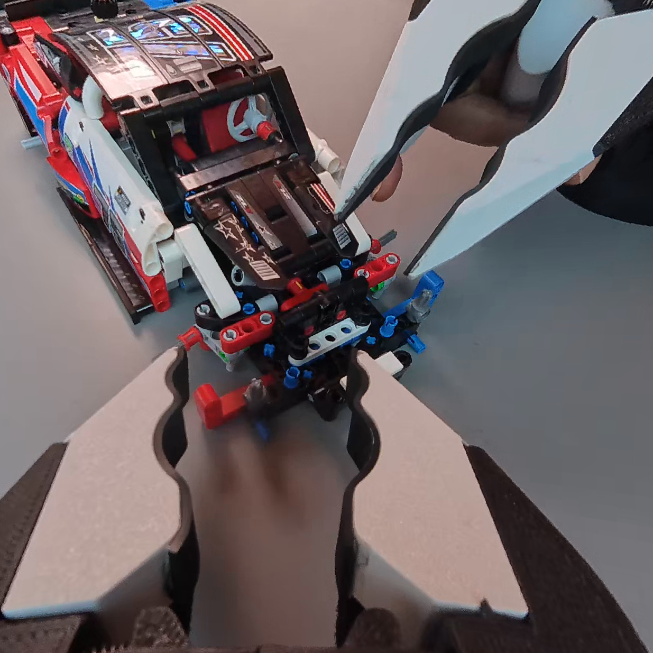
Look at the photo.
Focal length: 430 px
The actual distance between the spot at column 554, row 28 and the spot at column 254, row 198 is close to 12.4 centimeters.
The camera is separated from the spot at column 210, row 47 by 19.3 centimeters.
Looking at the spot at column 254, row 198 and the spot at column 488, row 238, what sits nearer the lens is the spot at column 254, row 198.
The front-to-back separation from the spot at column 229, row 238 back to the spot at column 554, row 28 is 2.6 centimeters.
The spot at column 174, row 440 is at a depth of 9.6 centimeters.
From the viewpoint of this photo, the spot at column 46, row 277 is 19.5 centimeters away.
